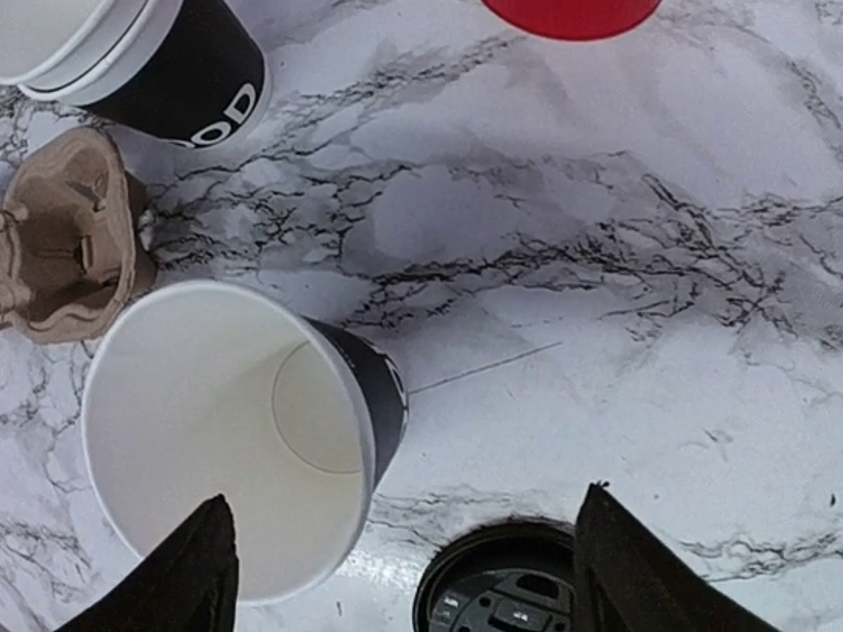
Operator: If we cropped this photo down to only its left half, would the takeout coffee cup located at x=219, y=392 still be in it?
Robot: yes
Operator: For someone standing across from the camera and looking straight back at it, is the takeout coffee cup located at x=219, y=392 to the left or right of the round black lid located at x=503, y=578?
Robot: right
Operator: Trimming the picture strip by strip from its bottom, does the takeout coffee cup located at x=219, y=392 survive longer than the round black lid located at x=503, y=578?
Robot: yes
